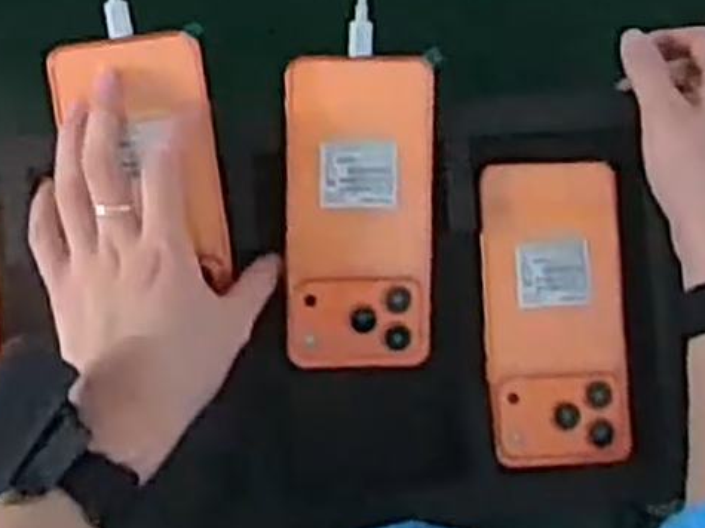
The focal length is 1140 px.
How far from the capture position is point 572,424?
61.0cm

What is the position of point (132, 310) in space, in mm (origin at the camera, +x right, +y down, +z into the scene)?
(-101, 21, 526)

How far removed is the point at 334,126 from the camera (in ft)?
1.933

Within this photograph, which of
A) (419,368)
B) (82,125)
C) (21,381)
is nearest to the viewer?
(21,381)

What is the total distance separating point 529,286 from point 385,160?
0.103 meters

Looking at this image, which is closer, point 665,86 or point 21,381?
point 21,381

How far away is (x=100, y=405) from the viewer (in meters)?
0.508

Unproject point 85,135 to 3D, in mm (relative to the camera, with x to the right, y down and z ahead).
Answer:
(-129, -62, 547)

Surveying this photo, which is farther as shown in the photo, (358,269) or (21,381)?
(358,269)

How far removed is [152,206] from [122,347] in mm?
70

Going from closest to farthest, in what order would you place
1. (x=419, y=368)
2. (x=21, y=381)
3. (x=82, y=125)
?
(x=21, y=381) → (x=82, y=125) → (x=419, y=368)

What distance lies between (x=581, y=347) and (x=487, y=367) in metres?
0.051

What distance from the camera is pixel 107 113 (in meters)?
0.560

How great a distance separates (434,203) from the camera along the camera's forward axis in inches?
23.79

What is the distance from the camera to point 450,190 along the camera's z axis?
0.610 meters

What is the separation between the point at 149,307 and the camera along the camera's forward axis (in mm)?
525

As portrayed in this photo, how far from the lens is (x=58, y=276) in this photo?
21.98 inches

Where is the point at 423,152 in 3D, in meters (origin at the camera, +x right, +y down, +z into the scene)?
(0.037, -0.059, 0.596)

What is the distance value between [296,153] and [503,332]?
0.481 feet

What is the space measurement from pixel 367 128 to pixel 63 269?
0.555 ft

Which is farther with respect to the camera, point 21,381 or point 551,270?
point 551,270

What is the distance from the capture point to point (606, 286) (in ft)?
2.031

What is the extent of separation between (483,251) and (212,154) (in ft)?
0.503
